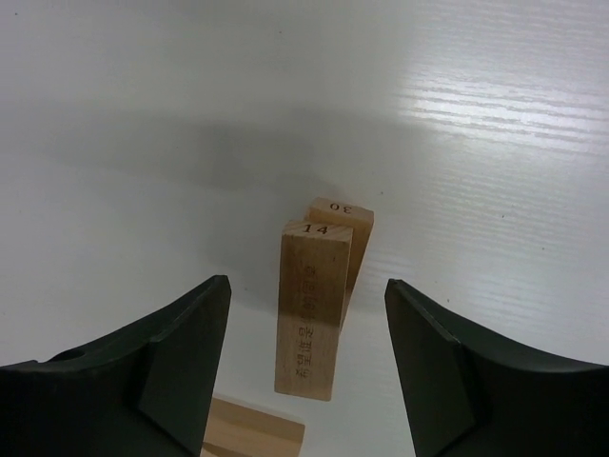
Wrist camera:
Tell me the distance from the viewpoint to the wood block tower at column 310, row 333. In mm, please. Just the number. 144
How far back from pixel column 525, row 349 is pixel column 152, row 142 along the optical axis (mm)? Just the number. 107
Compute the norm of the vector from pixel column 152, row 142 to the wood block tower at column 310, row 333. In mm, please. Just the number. 122
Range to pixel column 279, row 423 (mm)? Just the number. 239
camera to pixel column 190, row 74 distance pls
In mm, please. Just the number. 171
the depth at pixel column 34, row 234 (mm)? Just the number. 216
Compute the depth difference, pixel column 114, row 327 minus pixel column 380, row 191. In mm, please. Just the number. 54
